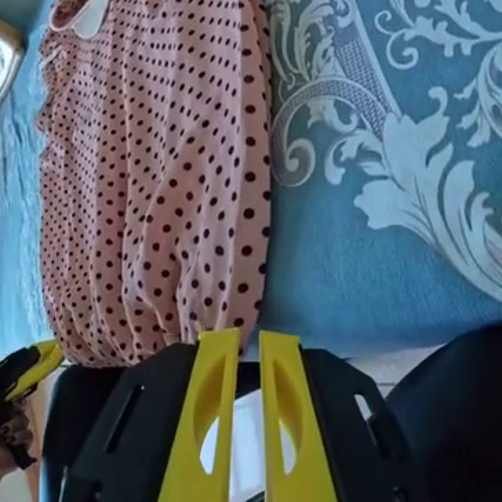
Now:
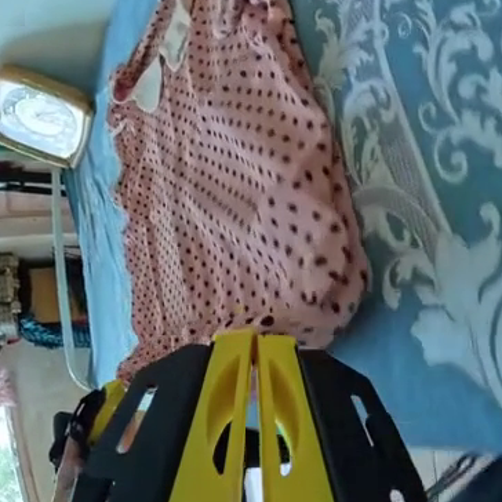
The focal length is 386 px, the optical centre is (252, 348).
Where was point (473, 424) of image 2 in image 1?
[420, 287]
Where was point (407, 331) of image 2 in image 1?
[350, 204]
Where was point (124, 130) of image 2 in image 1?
[57, 57]
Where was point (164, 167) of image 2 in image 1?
[96, 83]
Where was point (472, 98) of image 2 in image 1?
[426, 8]
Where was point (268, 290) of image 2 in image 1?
[196, 187]
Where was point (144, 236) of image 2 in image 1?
[62, 159]
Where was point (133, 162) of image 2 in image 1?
[61, 87]
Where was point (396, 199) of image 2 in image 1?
[346, 88]
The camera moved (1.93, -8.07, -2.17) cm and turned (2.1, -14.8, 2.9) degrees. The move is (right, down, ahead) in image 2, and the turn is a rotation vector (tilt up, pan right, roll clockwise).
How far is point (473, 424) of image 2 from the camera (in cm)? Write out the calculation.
Match in image 1: (420, 287)
Lens distortion: too large to triangulate
Depth ≈ 20.9 cm
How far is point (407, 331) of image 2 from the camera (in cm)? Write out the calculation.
Match in image 1: (350, 204)
Lens distortion: too large to triangulate
Depth ≈ 24.2 cm
